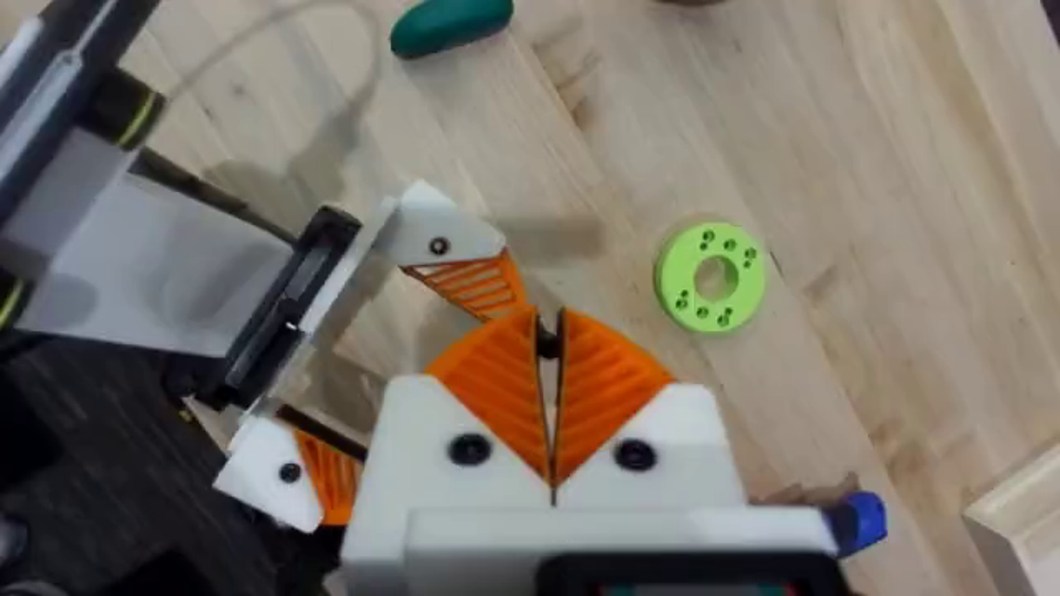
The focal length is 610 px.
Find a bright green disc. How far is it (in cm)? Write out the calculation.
Position in the image: (713, 239)
Endpoints: (709, 222), (709, 331)
Size in pixels = 331 - 222 = 109 px
True size ≈ 8.6 cm
Depth = focal length · true size / size in pixels = 610 · 8.6 / 109 = 48.1 cm
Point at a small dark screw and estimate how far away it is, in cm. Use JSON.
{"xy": [289, 471], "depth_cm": 29.0}
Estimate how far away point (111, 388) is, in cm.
127.0
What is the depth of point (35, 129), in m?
0.147
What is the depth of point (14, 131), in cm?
14.6
